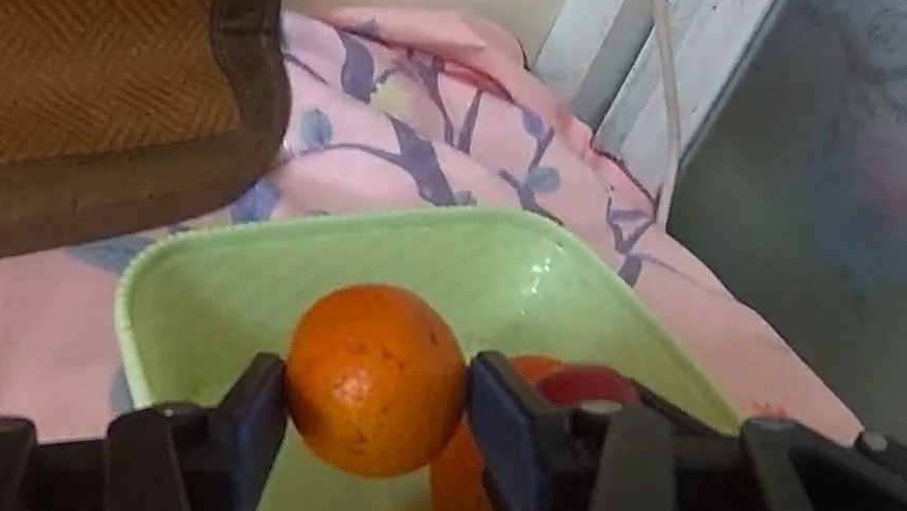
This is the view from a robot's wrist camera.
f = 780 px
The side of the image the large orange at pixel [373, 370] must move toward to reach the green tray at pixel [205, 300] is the left.
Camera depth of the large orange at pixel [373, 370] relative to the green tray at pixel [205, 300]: closer.
